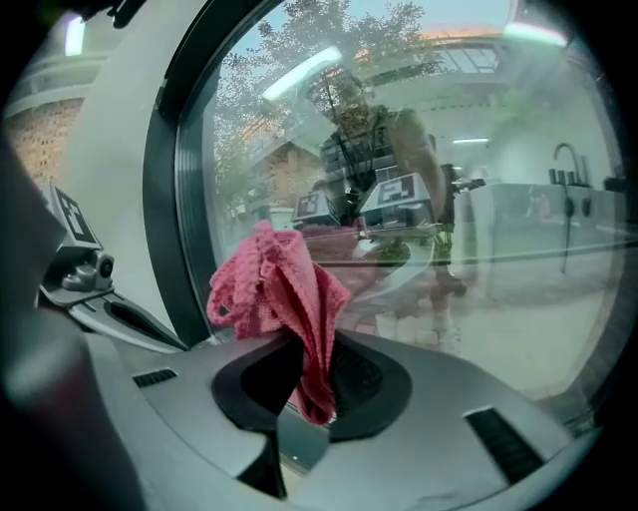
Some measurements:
Could you tell me how far apart the surface at (197, 304) and the surface at (304, 324) really are? I need it in centimetres.
45.1 cm

Could you tell me how far apart the surface at (201, 201) and the surface at (190, 321) really are? I need it in centimetres.
36.1 cm

Could you tell me how far apart the surface at (206, 244) and the surface at (196, 284) really are? I need it in centimetres.
12.5 cm

Give me the range from the camera to the surface at (196, 284). I need it in centimetres.
36.6 cm

What's the depth to the surface at (206, 244)? I need it in centimetres.
39.8 cm

